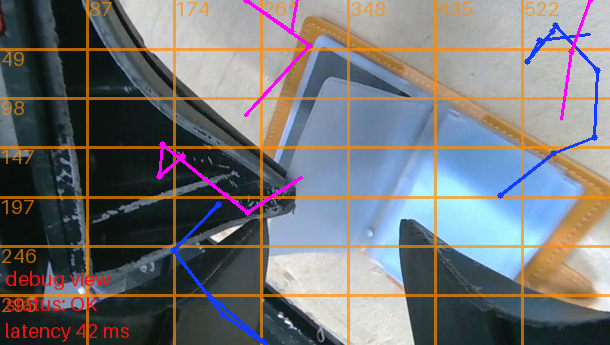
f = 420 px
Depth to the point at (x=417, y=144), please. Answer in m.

0.193

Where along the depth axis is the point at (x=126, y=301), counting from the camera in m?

0.076

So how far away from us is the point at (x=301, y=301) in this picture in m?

0.280

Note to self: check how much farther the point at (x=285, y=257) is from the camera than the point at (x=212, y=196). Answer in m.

0.121

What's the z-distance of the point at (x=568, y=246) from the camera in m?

0.167

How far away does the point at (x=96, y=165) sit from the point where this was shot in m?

0.130

